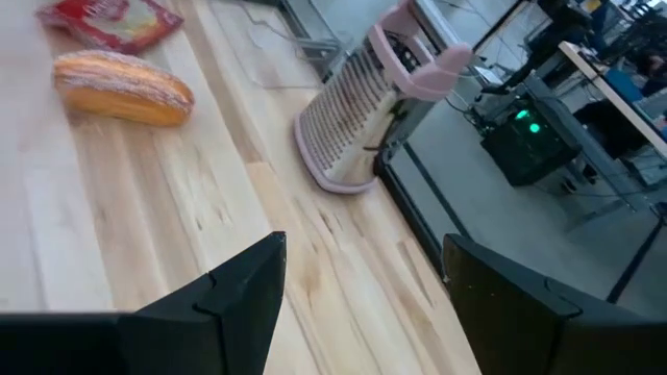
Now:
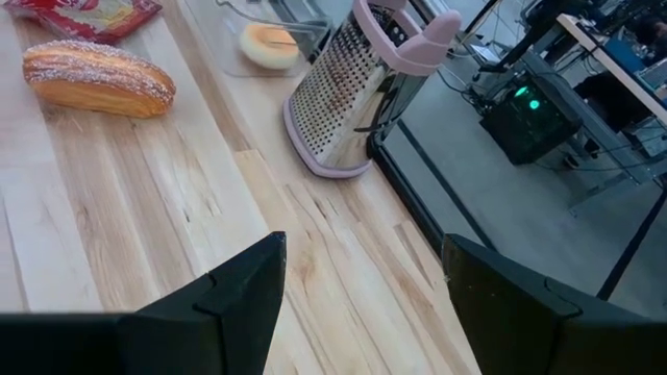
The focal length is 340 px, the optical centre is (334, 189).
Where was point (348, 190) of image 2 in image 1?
[354, 205]
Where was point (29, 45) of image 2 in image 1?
[59, 52]
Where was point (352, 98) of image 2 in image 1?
[364, 118]
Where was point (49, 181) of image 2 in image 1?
[70, 184]
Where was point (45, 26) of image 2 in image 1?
[74, 35]
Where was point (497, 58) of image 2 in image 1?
[500, 81]
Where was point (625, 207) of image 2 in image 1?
[622, 234]
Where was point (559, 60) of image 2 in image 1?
[559, 86]
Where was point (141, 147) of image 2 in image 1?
[157, 154]
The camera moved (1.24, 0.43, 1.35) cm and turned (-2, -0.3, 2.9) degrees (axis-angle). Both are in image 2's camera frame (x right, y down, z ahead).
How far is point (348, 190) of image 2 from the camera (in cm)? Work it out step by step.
In image 1: (354, 205)
Lens distortion: small
With the camera's turn undone = (354, 205) rotated by (2, 0.3, -2.9) degrees = (356, 192)
Parallax in x = 356 - 348 = 8 px, too small to triangulate
Depth by eye ~ 49.8 cm
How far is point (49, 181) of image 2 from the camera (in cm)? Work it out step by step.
In image 1: (70, 184)
Lens distortion: small
With the camera's turn undone = (70, 184) rotated by (2, 0.3, -2.9) degrees = (73, 185)
Parallax in x = 73 - 49 = 24 px
Pixels from centre = 73 - 334 = -261 px
Depth = (focal length * move right - pixels from centre * move ahead) / parallax = (340 * 1.24 - (-261) * 1.35) / 24 = (421.6 - (-352.35)) / 24 = 773.95 / 24 = 32.2 cm
